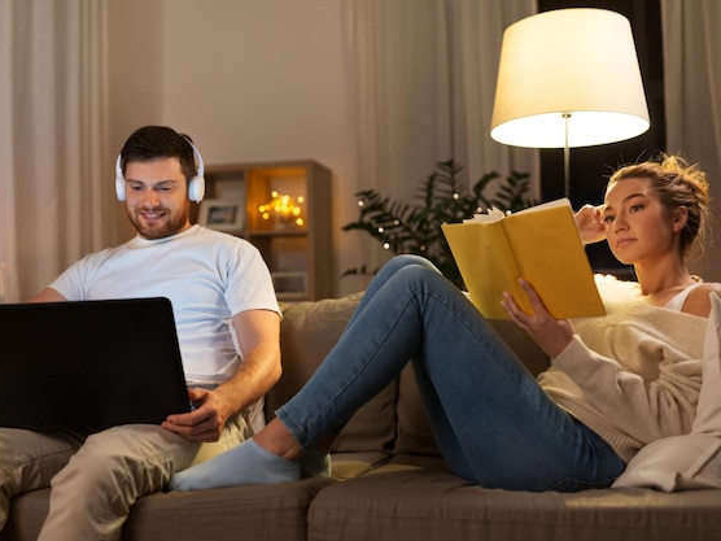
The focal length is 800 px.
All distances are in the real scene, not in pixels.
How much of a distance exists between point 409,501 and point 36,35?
8.52 ft

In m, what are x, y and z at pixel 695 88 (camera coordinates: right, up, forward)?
(1.47, 0.80, 3.49)

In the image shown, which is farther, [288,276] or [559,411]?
[288,276]

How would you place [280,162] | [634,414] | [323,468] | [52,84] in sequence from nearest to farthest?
[634,414] < [323,468] < [52,84] < [280,162]

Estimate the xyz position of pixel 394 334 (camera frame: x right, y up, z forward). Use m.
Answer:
(0.06, -0.11, 1.33)

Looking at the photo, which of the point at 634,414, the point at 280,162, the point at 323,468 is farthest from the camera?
the point at 280,162

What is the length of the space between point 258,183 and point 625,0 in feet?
6.42

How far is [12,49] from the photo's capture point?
2974 mm

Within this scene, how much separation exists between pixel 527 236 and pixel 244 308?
0.70 m

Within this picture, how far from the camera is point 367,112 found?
3890mm

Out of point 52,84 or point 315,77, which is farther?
point 315,77

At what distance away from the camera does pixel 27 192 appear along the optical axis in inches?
120

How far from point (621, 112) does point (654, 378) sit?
40.0 inches

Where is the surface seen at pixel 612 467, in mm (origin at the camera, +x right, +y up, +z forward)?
(421, -329, 1327)

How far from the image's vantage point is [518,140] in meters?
2.52

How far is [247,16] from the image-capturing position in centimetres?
410

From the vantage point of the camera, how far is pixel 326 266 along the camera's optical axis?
12.9ft

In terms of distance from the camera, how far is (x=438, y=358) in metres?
1.34

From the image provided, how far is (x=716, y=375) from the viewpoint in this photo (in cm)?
125

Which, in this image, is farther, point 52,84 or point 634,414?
point 52,84

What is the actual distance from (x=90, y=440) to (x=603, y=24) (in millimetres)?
1705

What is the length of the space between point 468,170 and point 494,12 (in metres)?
0.75

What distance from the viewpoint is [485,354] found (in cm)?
132
